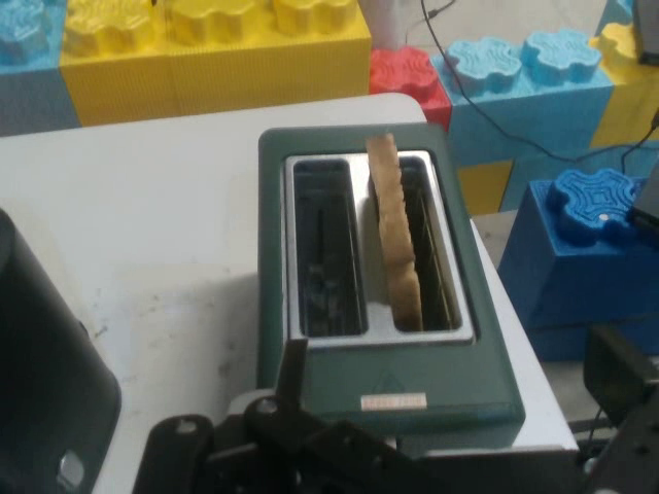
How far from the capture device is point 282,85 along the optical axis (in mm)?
962

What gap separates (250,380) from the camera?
0.464m

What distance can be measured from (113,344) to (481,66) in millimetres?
834

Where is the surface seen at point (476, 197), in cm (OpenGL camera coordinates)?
(29.7, 10.0, -127.1)

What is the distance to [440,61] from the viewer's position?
44.92 inches

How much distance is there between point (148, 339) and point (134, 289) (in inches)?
2.02

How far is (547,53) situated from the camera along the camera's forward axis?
111.1cm

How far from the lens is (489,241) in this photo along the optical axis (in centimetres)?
127.5

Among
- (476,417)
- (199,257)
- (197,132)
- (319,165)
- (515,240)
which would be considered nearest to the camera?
(476,417)

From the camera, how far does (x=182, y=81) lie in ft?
3.025

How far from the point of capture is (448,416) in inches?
11.24

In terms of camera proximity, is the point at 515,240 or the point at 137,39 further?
the point at 515,240

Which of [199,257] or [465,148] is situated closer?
[199,257]

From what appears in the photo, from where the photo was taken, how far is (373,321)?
316 millimetres

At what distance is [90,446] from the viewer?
1.314 feet

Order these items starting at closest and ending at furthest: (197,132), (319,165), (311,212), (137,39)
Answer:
(319,165) → (311,212) → (197,132) → (137,39)

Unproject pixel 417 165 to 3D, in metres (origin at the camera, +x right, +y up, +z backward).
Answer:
(0.055, 0.051, -0.394)

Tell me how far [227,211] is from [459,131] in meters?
0.668

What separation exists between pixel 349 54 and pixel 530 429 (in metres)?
0.662

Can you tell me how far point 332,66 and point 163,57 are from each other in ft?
0.813

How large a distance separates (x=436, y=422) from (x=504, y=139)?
0.962m

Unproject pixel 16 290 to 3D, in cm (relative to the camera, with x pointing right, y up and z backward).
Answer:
(-15.1, -2.2, -30.3)
